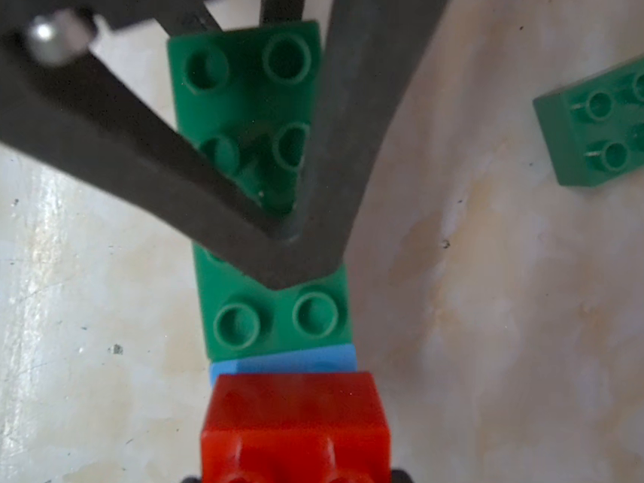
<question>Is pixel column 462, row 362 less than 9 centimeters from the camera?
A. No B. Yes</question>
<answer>A. No</answer>
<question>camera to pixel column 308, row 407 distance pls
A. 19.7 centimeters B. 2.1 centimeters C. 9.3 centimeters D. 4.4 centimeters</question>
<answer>C. 9.3 centimeters</answer>
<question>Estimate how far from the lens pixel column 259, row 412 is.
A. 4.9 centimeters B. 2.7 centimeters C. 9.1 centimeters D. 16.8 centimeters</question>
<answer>C. 9.1 centimeters</answer>
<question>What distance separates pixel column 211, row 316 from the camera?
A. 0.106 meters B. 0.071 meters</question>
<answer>A. 0.106 meters</answer>
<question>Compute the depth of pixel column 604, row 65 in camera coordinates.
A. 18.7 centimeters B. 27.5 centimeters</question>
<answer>A. 18.7 centimeters</answer>
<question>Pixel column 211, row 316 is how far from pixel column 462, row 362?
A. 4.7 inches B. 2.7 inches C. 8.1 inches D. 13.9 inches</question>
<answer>A. 4.7 inches</answer>
